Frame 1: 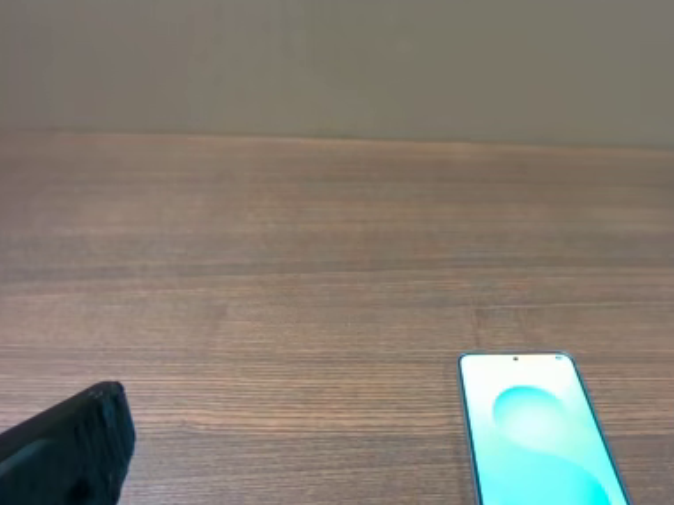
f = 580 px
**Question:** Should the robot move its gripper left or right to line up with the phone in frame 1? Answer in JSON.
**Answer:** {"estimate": "right"}

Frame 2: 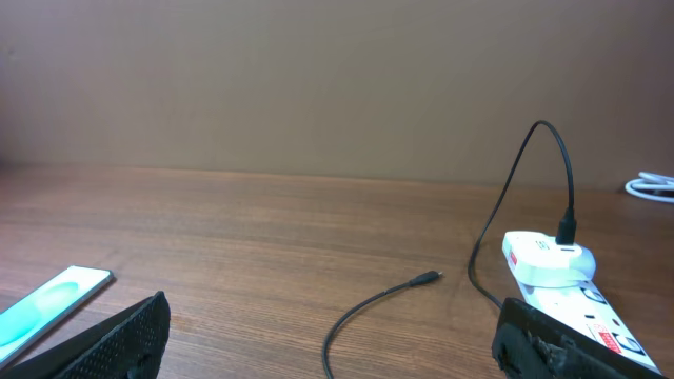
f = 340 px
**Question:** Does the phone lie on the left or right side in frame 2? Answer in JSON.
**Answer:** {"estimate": "left"}

